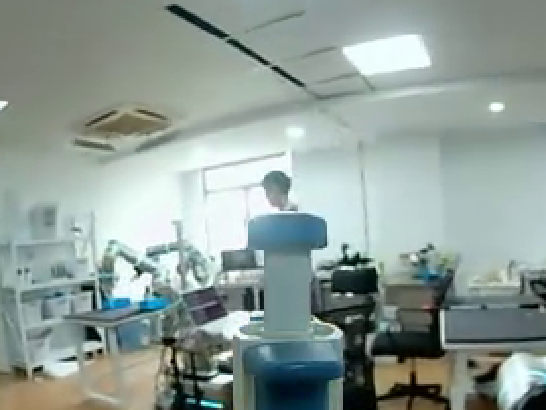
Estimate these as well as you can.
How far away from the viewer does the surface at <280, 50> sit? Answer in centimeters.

301.3 cm.

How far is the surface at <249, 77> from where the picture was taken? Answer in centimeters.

350.2 cm.

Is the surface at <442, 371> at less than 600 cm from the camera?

Yes.

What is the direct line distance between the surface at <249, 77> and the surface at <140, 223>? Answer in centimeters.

313.5 cm.

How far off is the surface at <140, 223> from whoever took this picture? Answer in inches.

227.9 in.

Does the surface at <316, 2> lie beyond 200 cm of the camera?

Yes.

